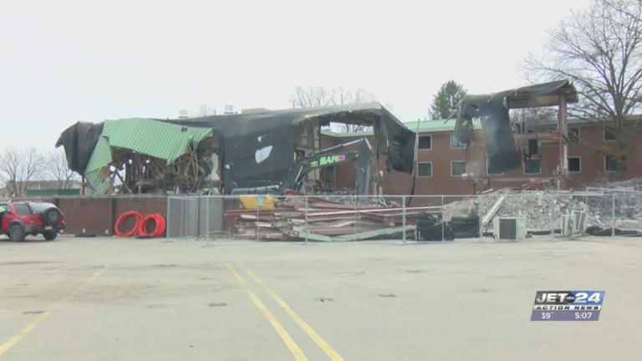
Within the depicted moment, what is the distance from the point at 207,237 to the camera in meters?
20.3

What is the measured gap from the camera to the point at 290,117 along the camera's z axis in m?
28.5

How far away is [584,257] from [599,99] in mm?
24831

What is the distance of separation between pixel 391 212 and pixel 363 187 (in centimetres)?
279

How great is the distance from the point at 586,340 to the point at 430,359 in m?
2.09

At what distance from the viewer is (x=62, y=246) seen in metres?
20.3

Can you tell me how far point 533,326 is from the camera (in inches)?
263

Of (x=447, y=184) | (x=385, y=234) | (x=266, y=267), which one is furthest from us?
(x=447, y=184)

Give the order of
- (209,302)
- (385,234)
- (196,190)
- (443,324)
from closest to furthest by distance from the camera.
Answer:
(443,324)
(209,302)
(385,234)
(196,190)

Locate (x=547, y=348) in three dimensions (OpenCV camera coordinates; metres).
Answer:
(2.51, 1.87, 5.71)

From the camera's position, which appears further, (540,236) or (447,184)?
(447,184)

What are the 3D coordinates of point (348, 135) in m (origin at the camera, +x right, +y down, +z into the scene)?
(2.22, -3.66, 42.06)

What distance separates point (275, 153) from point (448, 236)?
11.7 m

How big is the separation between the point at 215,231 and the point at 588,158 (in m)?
28.6

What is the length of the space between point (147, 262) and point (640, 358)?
12100 millimetres

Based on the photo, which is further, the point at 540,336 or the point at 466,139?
the point at 466,139

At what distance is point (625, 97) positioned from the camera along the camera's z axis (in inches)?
1334

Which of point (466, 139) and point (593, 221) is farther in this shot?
point (466, 139)

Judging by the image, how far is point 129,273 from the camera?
39.6 feet

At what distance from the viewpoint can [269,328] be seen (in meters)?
6.66

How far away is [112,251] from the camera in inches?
714

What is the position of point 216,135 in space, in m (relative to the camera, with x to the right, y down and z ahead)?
(-6.07, -2.61, 30.00)

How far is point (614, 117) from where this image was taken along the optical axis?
112ft
